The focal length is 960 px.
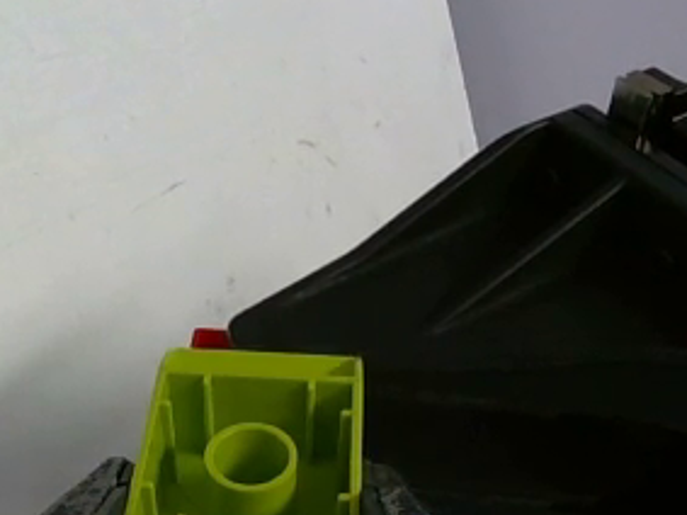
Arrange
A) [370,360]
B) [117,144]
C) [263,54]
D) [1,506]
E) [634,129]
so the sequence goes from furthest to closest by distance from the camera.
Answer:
[263,54], [117,144], [1,506], [634,129], [370,360]

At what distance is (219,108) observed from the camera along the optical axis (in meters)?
0.435

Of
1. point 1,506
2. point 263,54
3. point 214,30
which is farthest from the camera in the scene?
point 263,54

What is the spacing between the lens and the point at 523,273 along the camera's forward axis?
7.05 inches

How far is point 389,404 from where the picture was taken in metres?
0.178

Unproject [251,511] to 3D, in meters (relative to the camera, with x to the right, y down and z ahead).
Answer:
(-0.013, 0.036, 0.131)

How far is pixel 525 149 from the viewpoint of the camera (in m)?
0.193

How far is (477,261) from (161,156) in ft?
0.778

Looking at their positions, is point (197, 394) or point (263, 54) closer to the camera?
point (197, 394)

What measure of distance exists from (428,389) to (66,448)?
203 mm

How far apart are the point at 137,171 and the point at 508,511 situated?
0.243 metres

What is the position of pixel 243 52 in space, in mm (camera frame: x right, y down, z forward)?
(-47, -95, 458)

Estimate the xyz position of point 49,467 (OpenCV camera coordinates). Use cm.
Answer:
(-10.3, 7.3, 32.2)

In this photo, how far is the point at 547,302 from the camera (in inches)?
6.94

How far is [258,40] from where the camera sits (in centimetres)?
47.1

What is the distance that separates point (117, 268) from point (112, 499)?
10.00 inches

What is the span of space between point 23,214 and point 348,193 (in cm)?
23.8

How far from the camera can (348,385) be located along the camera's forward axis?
0.142 m

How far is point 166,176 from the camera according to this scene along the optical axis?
0.398 metres

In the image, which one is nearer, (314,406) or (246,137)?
(314,406)

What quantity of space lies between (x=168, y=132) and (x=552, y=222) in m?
0.246

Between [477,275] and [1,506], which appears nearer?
[477,275]

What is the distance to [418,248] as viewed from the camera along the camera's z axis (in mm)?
188
